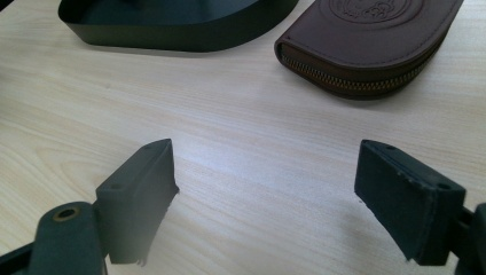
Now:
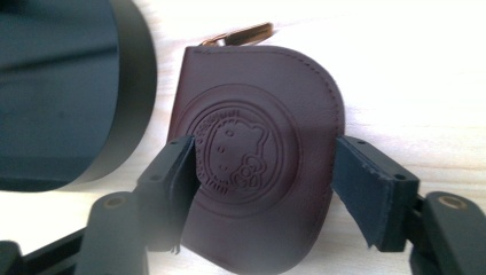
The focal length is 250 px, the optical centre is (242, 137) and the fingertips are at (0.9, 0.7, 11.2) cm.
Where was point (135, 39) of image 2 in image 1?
out of view
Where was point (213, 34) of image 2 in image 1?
out of view
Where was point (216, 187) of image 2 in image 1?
[348, 15]
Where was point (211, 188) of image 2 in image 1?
[343, 17]
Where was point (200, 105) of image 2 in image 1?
out of view
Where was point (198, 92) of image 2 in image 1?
out of view
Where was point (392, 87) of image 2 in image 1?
out of view
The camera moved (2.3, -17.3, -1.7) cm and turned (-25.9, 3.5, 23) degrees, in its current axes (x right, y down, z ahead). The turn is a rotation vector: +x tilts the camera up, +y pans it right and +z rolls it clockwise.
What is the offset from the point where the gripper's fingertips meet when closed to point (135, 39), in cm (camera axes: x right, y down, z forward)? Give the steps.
Match in image 1: out of view, so can't triangulate
Estimated depth ~ 14.3 cm
Right of the camera = (x - centre x) * depth / focal length = (135 - 242) * 14.3 / 250 = -6.1 cm
Down from the camera = (y - centre y) * depth / focal length = (39 - 137) * 14.3 / 250 = -5.6 cm
Offset = (right, down, depth) - fingertips = (-6.1, -5.6, 14.3) - (0.9, 0.7, 11.2) = (-7.0, -6.3, 3.1) cm
Would the fingertips close on that exact spot? no
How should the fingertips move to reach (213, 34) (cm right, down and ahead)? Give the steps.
Match in image 1: out of view, so can't triangulate
Estimated depth ~ 14.7 cm
Right of the camera = (x - centre x) * depth / focal length = (213 - 242) * 14.7 / 250 = -1.7 cm
Down from the camera = (y - centre y) * depth / focal length = (34 - 137) * 14.7 / 250 = -6.1 cm
Offset = (right, down, depth) - fingertips = (-1.7, -6.1, 14.7) - (0.9, 0.7, 11.2) = (-2.6, -6.8, 3.5) cm
Would the fingertips close on that exact spot? no
